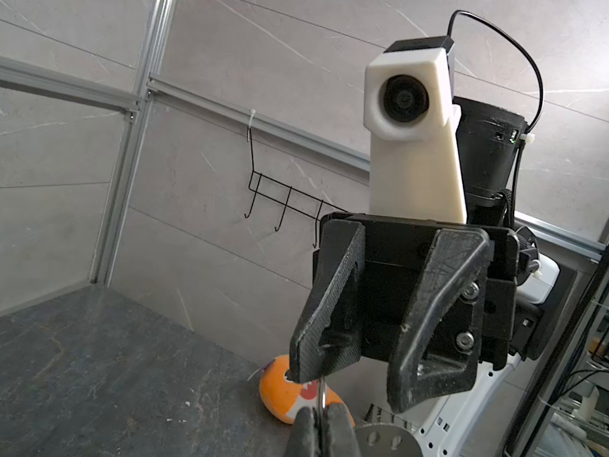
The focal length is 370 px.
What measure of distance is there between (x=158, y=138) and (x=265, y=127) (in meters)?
0.284

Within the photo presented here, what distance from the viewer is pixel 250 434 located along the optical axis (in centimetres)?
64.8

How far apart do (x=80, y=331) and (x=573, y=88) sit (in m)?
1.028

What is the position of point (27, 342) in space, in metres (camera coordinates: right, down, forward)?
(-0.485, 0.187, 0.675)

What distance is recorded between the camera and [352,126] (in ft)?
2.511

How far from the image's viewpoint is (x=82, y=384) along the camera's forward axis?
63.5 centimetres

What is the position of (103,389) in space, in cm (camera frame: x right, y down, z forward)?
(-33.3, 25.1, 63.6)

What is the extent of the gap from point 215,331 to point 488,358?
828 mm

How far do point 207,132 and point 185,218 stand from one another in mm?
202

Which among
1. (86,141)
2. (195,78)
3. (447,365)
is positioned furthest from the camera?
(195,78)

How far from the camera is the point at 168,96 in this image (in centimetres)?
86.8

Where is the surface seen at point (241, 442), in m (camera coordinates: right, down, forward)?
(-0.104, 0.332, 0.626)

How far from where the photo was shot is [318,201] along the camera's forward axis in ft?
2.647

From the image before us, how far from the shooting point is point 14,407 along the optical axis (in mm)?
556

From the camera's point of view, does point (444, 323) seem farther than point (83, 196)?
No

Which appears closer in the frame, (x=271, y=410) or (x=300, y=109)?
(x=271, y=410)

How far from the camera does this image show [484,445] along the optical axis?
76.5 centimetres

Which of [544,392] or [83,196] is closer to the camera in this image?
[544,392]

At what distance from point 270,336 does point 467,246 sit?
78.7 centimetres

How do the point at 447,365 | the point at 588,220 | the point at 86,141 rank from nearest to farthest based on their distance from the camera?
1. the point at 447,365
2. the point at 588,220
3. the point at 86,141

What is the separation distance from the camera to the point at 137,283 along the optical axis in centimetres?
96.8

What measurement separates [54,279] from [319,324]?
0.909 meters

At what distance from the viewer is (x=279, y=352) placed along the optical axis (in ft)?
2.906
